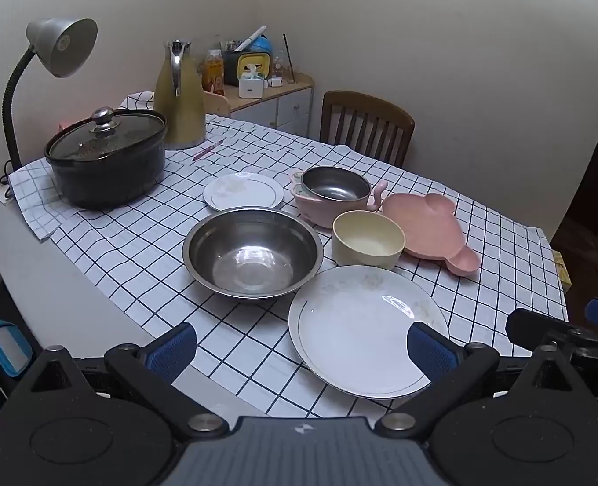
Depth-wise, pixel x=67, y=458 or pixel x=224, y=41: which comes first? Tell me briefly.
=> It's pixel x=67, y=458.
Can you tell if the big plate seen at x=363, y=332 is more than 200 millimeters away from the camera? Reply YES or NO.
=> YES
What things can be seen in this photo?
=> A table with a checkered cloth holds plates, bowls, a black lidded pot and a tall jug, with a lamp, a wooden chair and a small cabinet around it.
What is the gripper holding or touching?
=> Nothing
How far from the camera would you say pixel x=210, y=253 is in mm? Tell me briefly.
=> The depth is 484 millimeters.
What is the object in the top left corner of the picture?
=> A desk lamp
